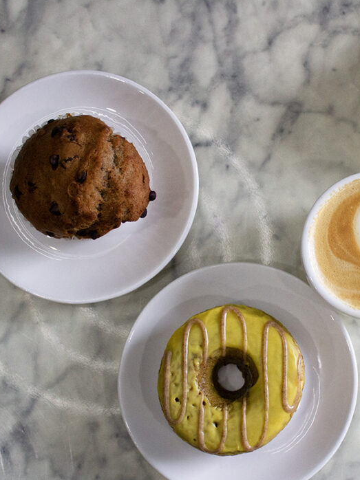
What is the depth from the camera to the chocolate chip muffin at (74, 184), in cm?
62.9
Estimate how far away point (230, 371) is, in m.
0.645
